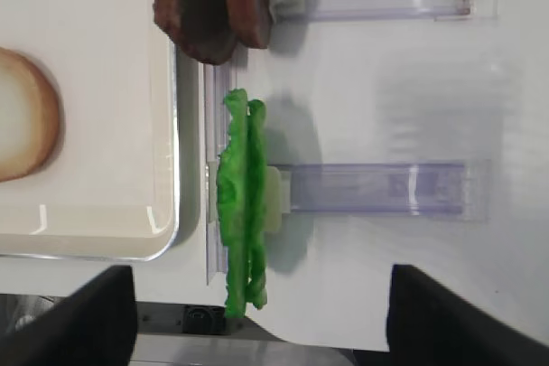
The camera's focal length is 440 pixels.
> Estimate the sideways and vertical offset of the placed bun located at (x=13, y=99) from the gripper's line of sight. Answer in a sentence.
I'd say 16.8 cm left and 2.2 cm up.
> What is the forward (approach-axis) distance from the jaw tips to the placed bun located at (x=13, y=99)? Tell me briefly.
The placed bun located at (x=13, y=99): 20.4 cm.
